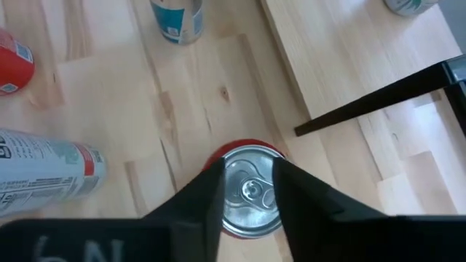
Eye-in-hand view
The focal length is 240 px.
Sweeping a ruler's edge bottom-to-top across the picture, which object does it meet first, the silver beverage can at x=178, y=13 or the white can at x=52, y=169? The white can
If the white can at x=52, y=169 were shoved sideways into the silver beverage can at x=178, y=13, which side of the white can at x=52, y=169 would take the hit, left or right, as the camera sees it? Right
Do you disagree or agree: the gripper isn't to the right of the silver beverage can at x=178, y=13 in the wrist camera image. Disagree
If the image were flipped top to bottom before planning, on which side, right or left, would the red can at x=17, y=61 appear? Left
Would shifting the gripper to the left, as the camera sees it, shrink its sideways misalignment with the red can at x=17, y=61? Yes
